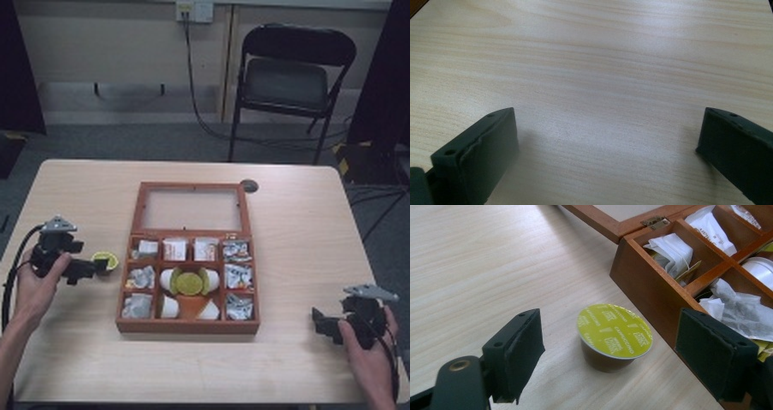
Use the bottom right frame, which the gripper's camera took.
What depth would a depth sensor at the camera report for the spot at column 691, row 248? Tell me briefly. Depth: 16.7 cm.
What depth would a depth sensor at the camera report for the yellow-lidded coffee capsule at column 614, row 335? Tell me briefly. Depth: 12.4 cm.
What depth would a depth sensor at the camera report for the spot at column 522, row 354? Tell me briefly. Depth: 7.5 cm.
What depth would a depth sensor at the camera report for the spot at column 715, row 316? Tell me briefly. Depth: 13.7 cm.
